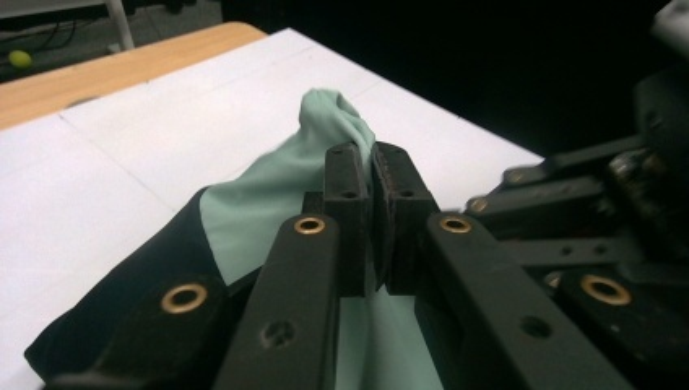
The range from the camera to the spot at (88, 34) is 160.2cm.
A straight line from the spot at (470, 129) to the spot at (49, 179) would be 37.2cm long.
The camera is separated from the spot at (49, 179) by 24.4cm.
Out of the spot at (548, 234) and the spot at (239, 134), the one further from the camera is the spot at (239, 134).
